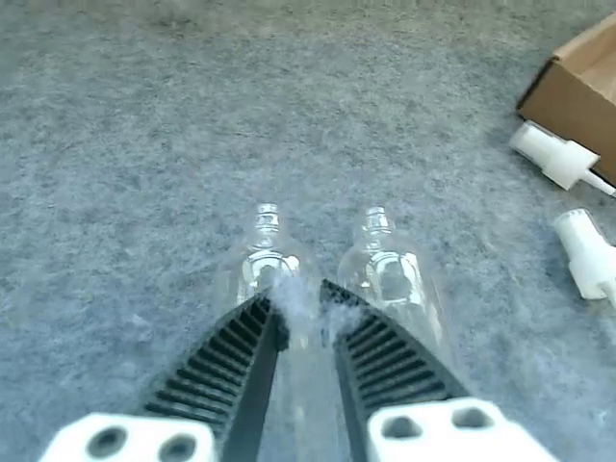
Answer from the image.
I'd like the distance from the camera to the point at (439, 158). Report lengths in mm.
240 mm
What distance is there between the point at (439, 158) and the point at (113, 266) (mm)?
173 mm
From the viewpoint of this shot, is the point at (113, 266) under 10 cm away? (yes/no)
No
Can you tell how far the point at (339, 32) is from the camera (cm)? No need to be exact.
29 cm
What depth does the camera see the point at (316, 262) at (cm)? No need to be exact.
20 cm
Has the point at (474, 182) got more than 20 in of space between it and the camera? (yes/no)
No
